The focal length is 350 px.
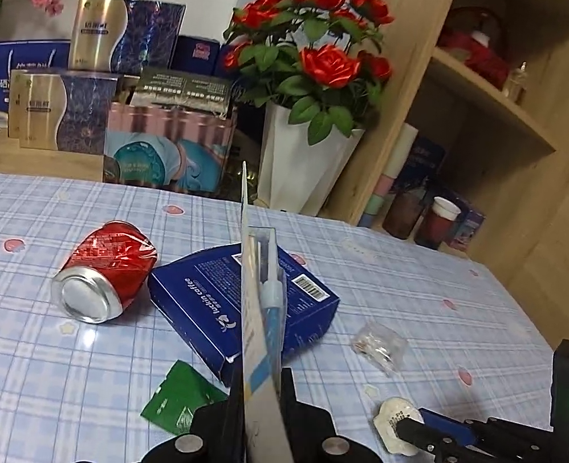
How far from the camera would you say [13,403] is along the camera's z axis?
173mm

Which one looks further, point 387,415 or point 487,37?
point 487,37

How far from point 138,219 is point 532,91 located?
3.017ft

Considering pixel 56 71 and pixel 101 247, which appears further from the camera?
pixel 56 71

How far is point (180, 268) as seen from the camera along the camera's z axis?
30.7cm

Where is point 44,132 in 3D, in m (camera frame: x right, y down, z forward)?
(-0.480, -0.224, 0.577)

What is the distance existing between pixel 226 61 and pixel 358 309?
46.3cm

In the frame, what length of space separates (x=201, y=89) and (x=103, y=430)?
0.596 m

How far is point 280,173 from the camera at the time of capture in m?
0.596

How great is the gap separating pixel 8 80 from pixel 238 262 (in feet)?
2.441

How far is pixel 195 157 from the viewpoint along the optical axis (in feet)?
1.708

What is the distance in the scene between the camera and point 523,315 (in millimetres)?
603

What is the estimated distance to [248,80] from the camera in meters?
0.552

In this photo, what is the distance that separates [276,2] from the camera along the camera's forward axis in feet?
1.533

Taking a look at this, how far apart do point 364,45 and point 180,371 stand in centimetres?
61.0

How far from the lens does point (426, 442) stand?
203 mm

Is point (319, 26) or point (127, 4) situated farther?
point (127, 4)

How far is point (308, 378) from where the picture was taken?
0.299 metres

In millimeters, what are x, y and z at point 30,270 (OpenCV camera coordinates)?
(-257, 30, 287)

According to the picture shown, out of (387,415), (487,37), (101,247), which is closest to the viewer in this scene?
(387,415)

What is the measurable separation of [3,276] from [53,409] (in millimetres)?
166

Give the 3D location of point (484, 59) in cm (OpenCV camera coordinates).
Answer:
(47.8, -43.1, 67.0)

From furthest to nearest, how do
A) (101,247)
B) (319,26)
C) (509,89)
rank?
(509,89) > (319,26) > (101,247)
